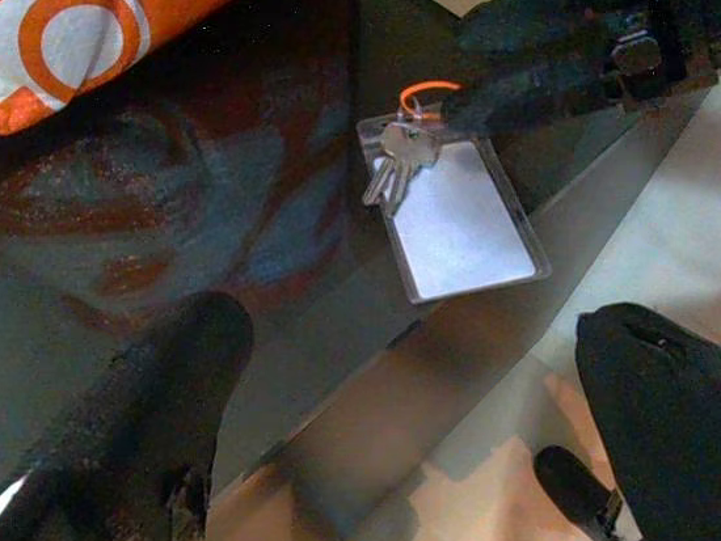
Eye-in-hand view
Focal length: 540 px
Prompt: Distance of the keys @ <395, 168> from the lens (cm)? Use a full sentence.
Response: The camera is separated from the keys @ <395, 168> by 26.1 centimeters.

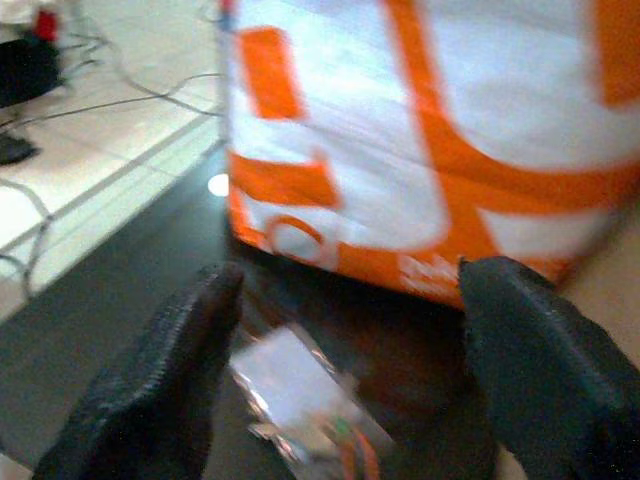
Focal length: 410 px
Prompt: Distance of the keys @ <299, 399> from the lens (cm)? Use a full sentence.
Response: The camera is separated from the keys @ <299, 399> by 27.8 centimeters.

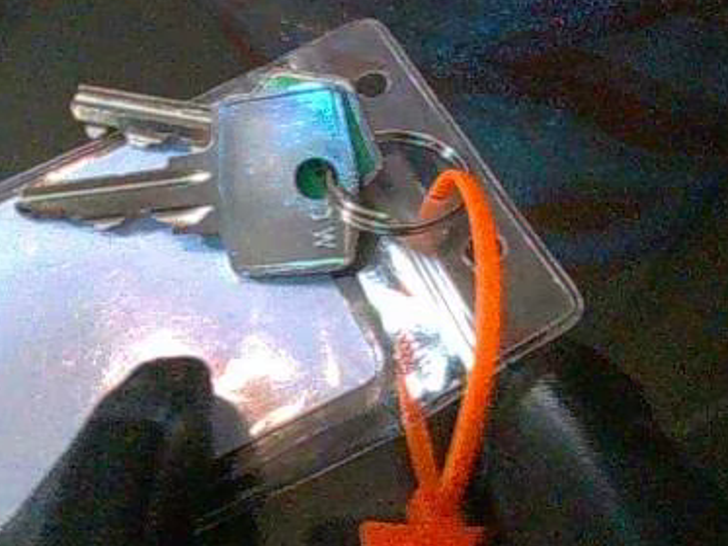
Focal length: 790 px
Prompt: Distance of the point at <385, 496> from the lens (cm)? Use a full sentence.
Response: The camera is separated from the point at <385, 496> by 10.1 centimeters.

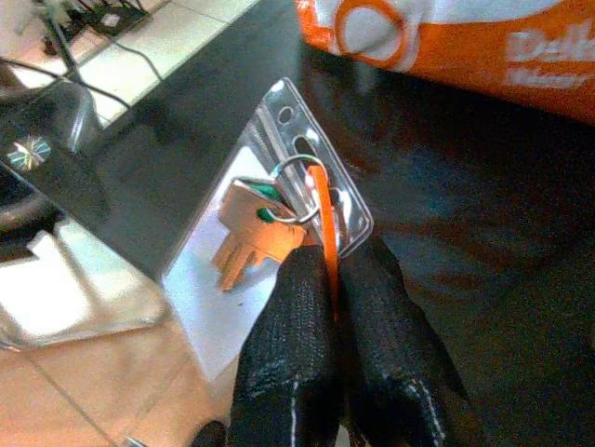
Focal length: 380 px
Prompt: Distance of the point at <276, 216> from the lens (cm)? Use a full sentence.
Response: The camera is separated from the point at <276, 216> by 12.0 centimeters.

